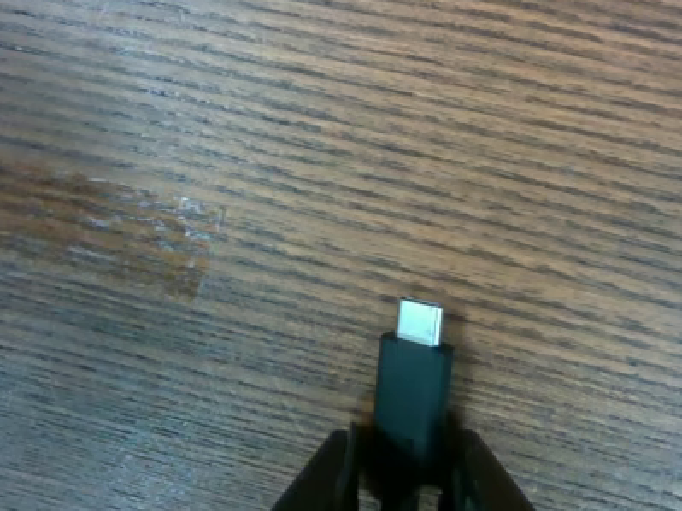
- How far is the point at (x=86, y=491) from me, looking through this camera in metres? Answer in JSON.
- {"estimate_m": 0.110}
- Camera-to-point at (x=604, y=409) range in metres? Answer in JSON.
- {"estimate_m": 0.090}
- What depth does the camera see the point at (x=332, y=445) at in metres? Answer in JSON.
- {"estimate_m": 0.085}
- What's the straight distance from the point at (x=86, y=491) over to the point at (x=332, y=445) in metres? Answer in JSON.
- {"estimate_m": 0.055}
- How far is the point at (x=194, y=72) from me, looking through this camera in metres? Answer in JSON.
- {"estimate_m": 0.096}
